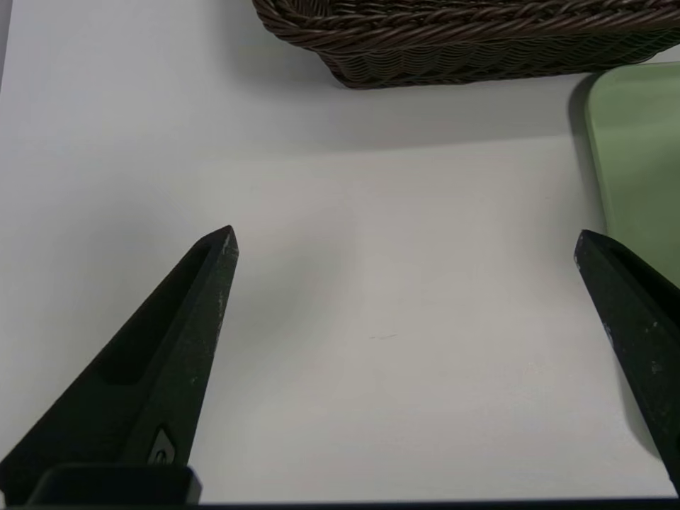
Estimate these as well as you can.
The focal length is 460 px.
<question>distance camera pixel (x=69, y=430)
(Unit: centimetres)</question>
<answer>6.8</answer>
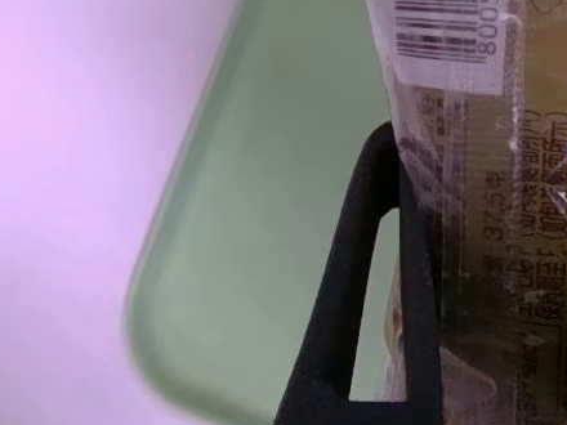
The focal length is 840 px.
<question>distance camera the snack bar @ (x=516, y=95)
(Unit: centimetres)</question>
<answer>8.3</answer>
